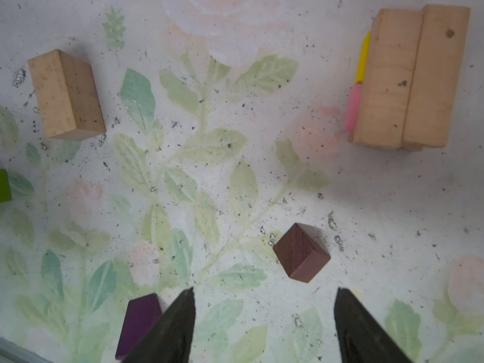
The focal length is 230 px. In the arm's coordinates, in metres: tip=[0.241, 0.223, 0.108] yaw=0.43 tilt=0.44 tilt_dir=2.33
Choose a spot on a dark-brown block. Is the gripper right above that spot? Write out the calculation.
Dark-brown block: at (301, 257)
Going straight down, the gripper lands at: (280, 230)
Error right in the image: about 0.018 m
Error up in the image: about -0.014 m
Image right, in the arm's axes = (cos(yaw), sin(yaw)) = (cos(0.43), sin(0.43)) = (0.909, 0.417)
Image up, in the arm's axes = (-sin(yaw), cos(yaw)) = (-0.417, 0.909)
Move = error right * image right + error up * image up = 0.018 * (0.909, 0.417) + (-0.014) * (-0.417, 0.909) = (0.022, -0.005) m
Target = tip + move = (0.241, 0.223) + (0.022, -0.005) = (0.263, 0.218) m
Length of the move = sqrt(0.022^2 + (-0.005)^2) = 0.023 m
Lined up (within 0.02 m)? 0.023 >= 0.02, so no
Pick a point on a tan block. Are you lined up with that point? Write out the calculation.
Tan block: at (66, 94)
Going straight down, the gripper lands at: (280, 230)
Error right in the image: about -0.168 m
Error up in the image: about 0.104 m
Image right, in the arm's axes = (cos(yaw), sin(yaw)) = (cos(0.43), sin(0.43)) = (0.909, 0.417)
Image up, in the arm's axes = (-sin(yaw), cos(yaw)) = (-0.417, 0.909)
Move = error right * image right + error up * image up = -0.168 * (0.909, 0.417) + 0.104 * (-0.417, 0.909) = (-0.196, 0.024) m
Target = tip + move = (0.241, 0.223) + (-0.196, 0.024) = (0.045, 0.247) m
Length of the move = sqrt((-0.196)^2 + 0.024^2) = 0.197 m
Lined up (within 0.02 m)? 0.197 >= 0.02, so no
